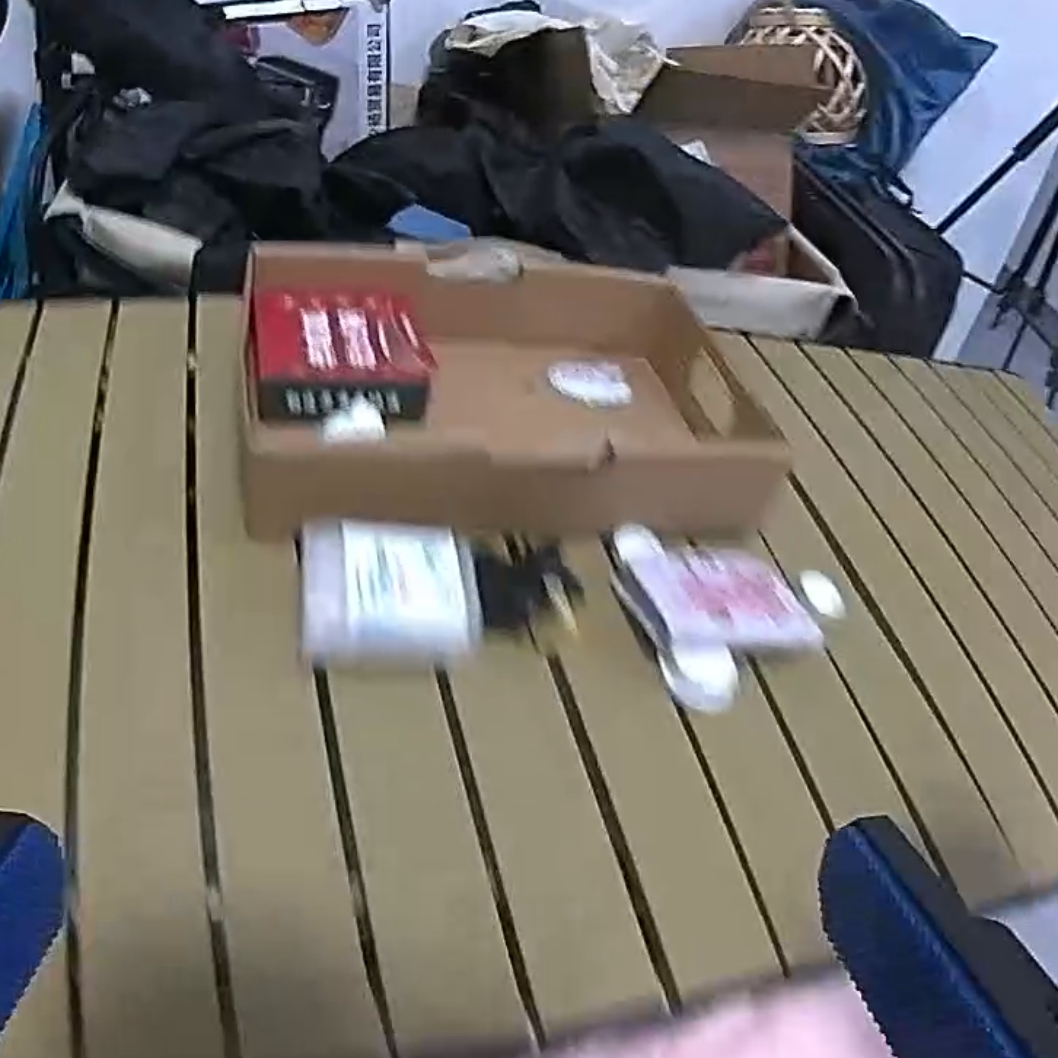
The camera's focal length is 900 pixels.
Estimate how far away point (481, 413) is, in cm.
58.2
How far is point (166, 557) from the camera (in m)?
0.46
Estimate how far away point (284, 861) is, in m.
0.35
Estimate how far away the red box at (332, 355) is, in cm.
55.2
